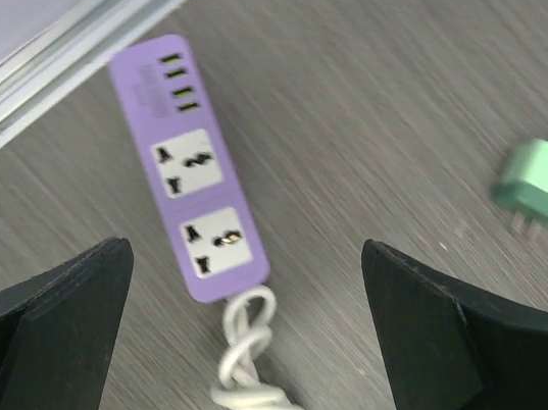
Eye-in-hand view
[request] So in this frame, is the gripper off to the right or the left of the plug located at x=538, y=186?
[reply] Left.
[request] In relation to the purple power strip, is the plug right or left in the image?
[reply] Right.
[request] For moving the purple power strip to the plug, state the direction in the image: up or down.
[reply] Down.
